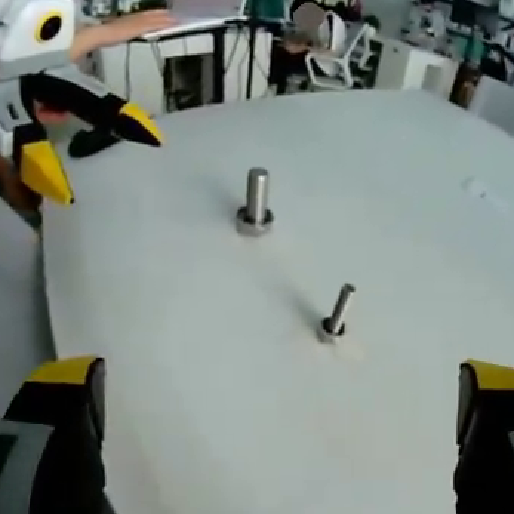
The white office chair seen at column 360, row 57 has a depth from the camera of 301.9 cm.
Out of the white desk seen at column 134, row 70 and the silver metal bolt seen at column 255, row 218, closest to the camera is the silver metal bolt.
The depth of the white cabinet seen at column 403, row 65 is 286.0 cm.
